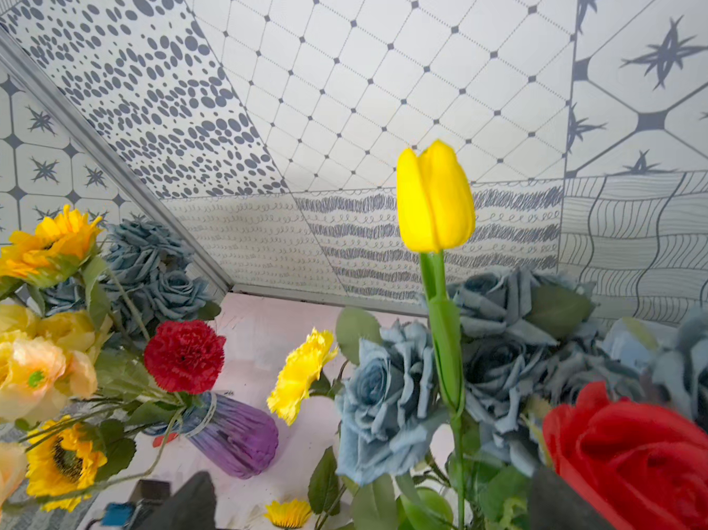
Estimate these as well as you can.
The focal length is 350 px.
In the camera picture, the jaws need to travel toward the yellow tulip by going up.
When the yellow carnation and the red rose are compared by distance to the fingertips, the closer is the red rose.
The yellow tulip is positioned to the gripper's right.
